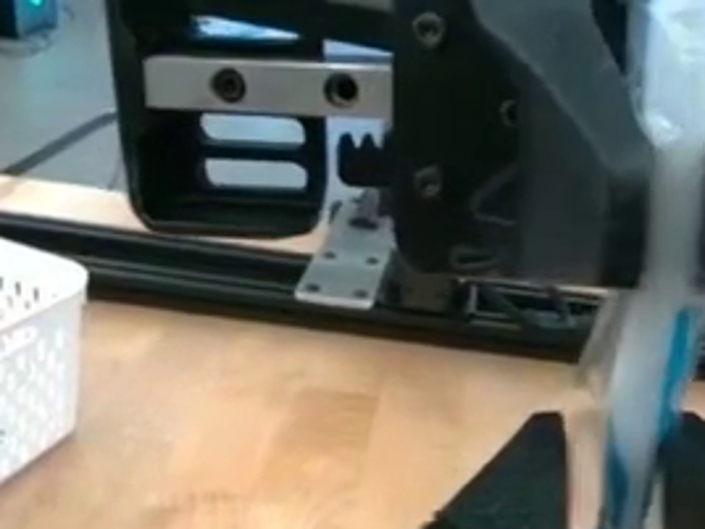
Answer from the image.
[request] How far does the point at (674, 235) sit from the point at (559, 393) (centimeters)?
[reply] approx 45.3 cm
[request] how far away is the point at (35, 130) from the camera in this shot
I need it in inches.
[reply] Approximately 132.7 in.
